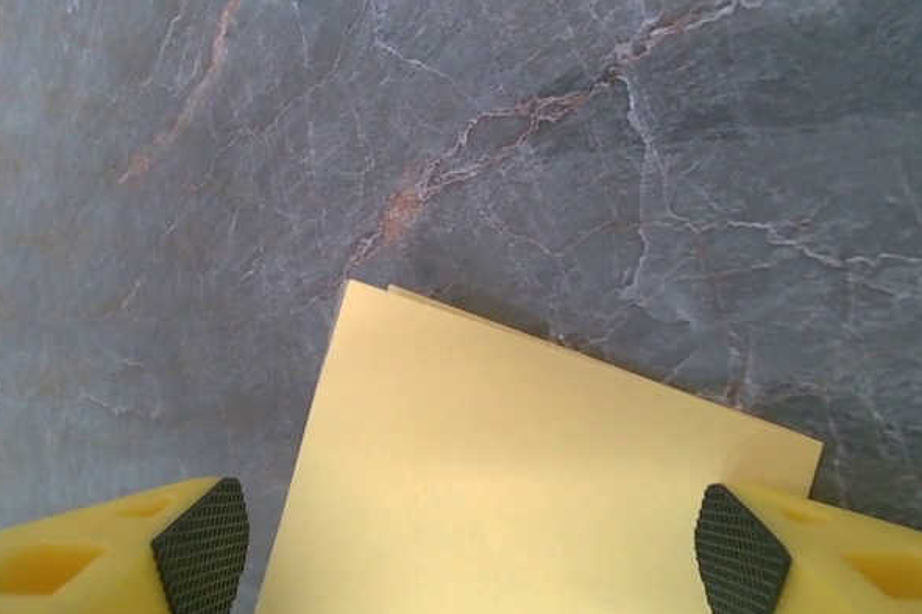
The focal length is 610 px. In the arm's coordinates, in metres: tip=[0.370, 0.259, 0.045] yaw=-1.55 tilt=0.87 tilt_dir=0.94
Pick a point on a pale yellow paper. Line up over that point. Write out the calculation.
Pale yellow paper: pixel (498, 486)
Going straight down, the gripper lands at: (559, 475)
Error right in the picture ≈ -0.013 m
Error up in the picture ≈ -0.005 m
Picture right, in the arm's axes = (cos(yaw), sin(yaw)) = (cos(-1.55), sin(-1.55)) = (0.021, -1.000)
Picture up, in the arm's axes = (-sin(yaw), cos(yaw)) = (1.000, 0.021)
Move = error right × picture right + error up × picture up = -0.013 × (0.021, -1.000) + (-0.005) × (1.000, 0.021) = (-0.005, 0.013) m
Goal = tip + move = (0.370, 0.259) + (-0.005, 0.013) = (0.365, 0.272) m
Length of the move = √((-0.005)² + 0.013²) = 0.014 m
Lined up already (within 0.02 m)? 0.014 < 0.02, so yes
